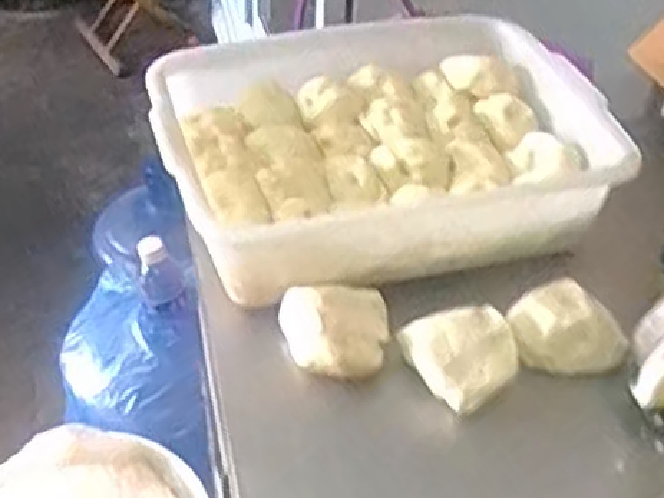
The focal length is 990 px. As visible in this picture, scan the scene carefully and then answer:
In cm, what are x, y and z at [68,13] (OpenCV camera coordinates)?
(-73.4, -65.4, 271.6)

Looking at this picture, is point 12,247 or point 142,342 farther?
point 12,247

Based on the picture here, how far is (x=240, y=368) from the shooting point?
2.532 feet

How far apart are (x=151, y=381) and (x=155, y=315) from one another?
0.085 meters

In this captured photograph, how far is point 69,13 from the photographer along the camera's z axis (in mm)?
2731

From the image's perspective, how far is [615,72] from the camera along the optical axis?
1555 mm

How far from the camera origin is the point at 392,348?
2.360 ft

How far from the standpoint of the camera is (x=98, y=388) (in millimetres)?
1275

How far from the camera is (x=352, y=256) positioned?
711mm

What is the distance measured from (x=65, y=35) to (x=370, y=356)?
2.344 m

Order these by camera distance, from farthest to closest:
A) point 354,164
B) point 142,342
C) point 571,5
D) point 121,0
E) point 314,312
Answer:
point 121,0 → point 571,5 → point 142,342 → point 354,164 → point 314,312

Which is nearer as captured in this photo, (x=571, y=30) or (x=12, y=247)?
(x=571, y=30)

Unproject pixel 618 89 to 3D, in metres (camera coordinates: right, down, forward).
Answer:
(0.447, -0.248, 1.560)

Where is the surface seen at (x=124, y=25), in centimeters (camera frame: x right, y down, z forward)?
(-58.0, -62.5, 273.3)

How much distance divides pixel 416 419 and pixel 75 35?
2.329 metres

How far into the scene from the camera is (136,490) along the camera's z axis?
1.152 metres

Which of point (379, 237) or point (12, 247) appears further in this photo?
point (12, 247)

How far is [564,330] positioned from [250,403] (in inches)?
9.78

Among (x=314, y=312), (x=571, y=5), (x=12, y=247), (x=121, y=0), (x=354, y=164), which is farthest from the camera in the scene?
(x=121, y=0)

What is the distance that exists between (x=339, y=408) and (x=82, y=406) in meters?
0.635

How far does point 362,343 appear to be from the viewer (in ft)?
2.239

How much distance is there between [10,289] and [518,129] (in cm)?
126.4

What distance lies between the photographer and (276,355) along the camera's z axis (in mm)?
757
